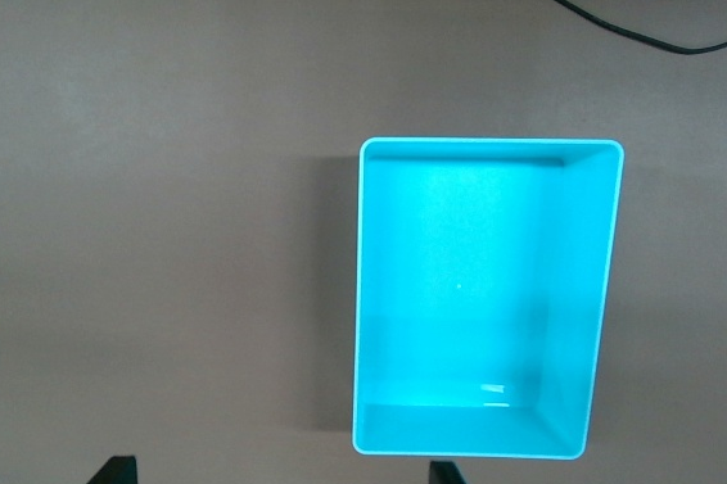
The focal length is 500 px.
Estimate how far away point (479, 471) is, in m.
0.628
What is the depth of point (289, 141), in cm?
55.5
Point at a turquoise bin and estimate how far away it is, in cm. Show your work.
Pixel: (487, 235)
Edges: (357, 293), (604, 300)
Size in the image = sqrt((604 - 357)^2 + (300 - 293)^2) = 247 px
Real size ≈ 25.5 cm
Depth = focal length * real size / size in the image = 500 * 25.5 / 247 = 51.6 cm
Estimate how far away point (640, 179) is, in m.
0.547
